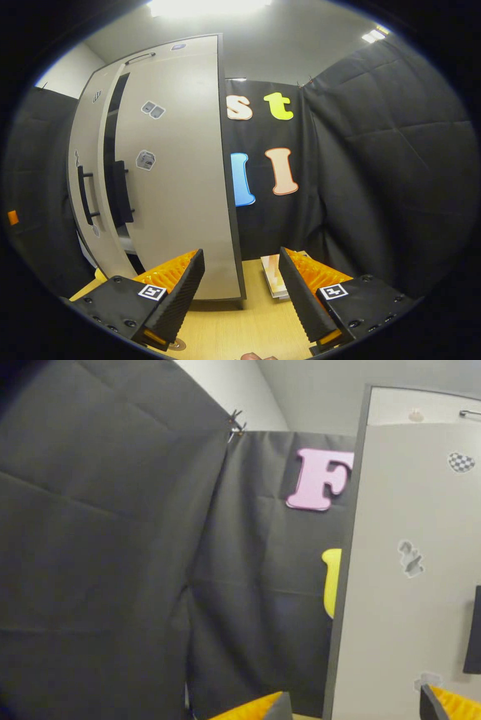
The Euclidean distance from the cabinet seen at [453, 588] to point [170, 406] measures 119.8 centimetres.
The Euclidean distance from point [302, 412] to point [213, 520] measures 226.9 centimetres.
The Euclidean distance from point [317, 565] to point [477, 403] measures 83.2 centimetres.
